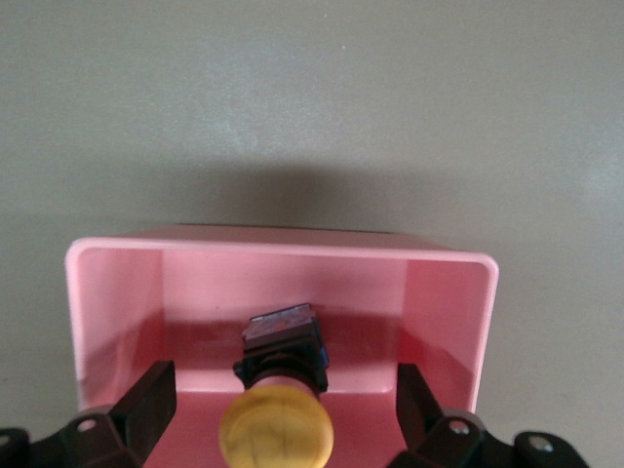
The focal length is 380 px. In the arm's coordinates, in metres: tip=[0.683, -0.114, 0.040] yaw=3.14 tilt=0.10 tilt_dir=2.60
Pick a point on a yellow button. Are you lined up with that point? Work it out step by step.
Yellow button: at (275, 433)
Spot straight below the gripper: (289, 372)
Gap right in the image ~ -0.006 m
Gap up in the image ~ 0.005 m (measured parallel to the ground, though from here the point appears below the landing spot)
Image right, in the arm's axes = (cos(yaw), sin(yaw)) = (cos(3.14), sin(3.14)) = (-1.000, 0.002)
Image up, in the arm's axes = (-sin(yaw), cos(yaw)) = (-0.002, -1.000)
Move = gap right * image right + gap up * image up = -0.006 * (-1.000, 0.002) + 0.005 * (-0.002, -1.000) = (0.006, -0.005) m
New position = tip + move = (0.683, -0.114) + (0.006, -0.005) = (0.689, -0.119) m
Length of the move = sqrt(0.006**2 + (-0.005)**2) = 0.008 m
Lined up (within 0.02 m)? 0.008 < 0.02, so yes
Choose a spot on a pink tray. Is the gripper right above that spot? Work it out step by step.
Pink tray: at (444, 303)
Spot straight below the gripper: (289, 372)
Gap right in the image ~ 0.068 m
Gap up in the image ~ 0.028 m
Image right, in the arm's axes = (cos(yaw), sin(yaw)) = (cos(3.14), sin(3.14)) = (-1.000, 0.002)
Image up, in the arm's axes = (-sin(yaw), cos(yaw)) = (-0.002, -1.000)
Move = gap right * image right + gap up * image up = 0.068 * (-1.000, 0.002) + 0.028 * (-0.002, -1.000) = (-0.068, -0.028) m
New position = tip + move = (0.683, -0.114) + (-0.068, -0.028) = (0.615, -0.142) m
Length of the move = sqrt((-0.068)**2 + (-0.028)**2) = 0.074 m
Lined up (within 0.02 m)? 0.074 >= 0.02, so no
